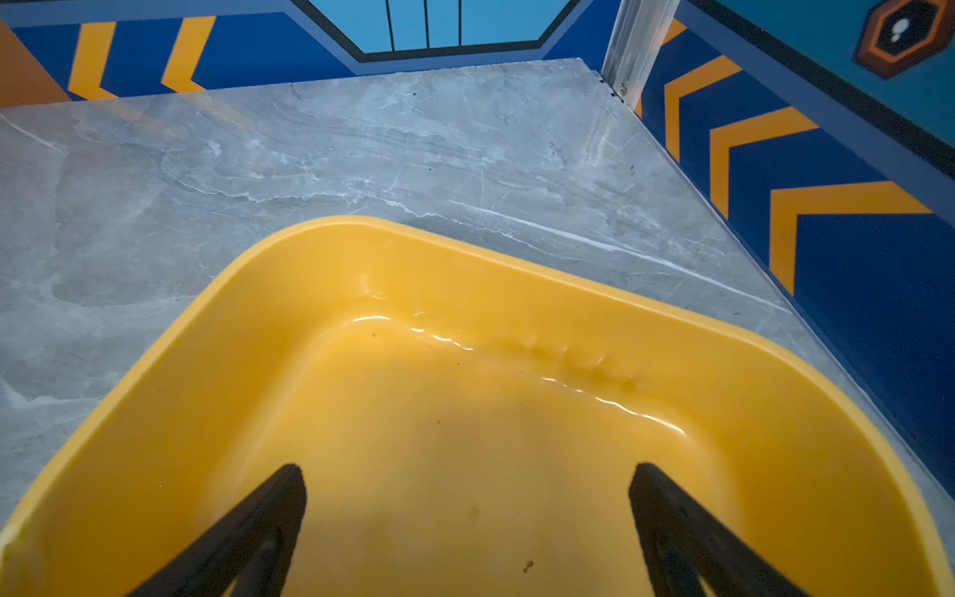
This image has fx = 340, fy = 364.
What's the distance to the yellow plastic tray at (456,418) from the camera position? It's 6.6 inches away.
